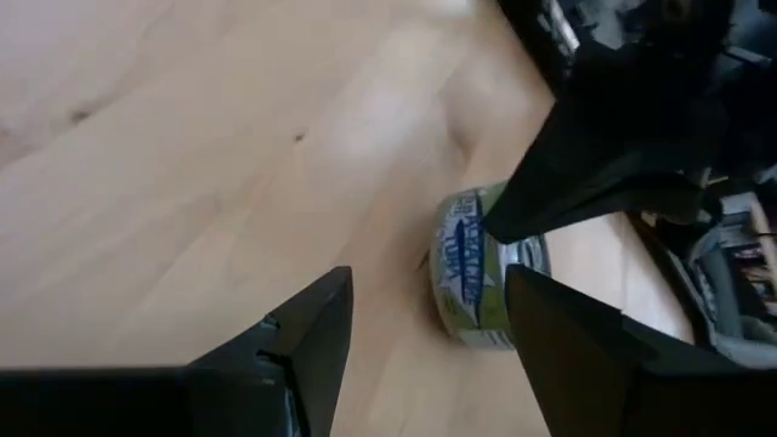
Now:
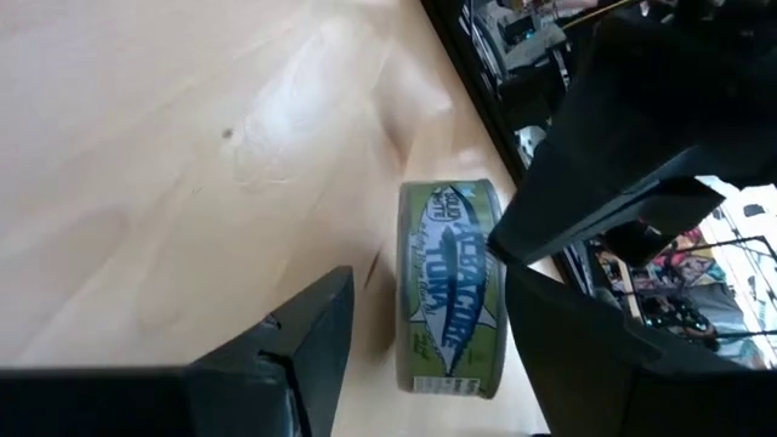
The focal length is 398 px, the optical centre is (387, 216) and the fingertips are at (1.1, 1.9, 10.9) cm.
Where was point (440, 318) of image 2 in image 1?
[458, 283]
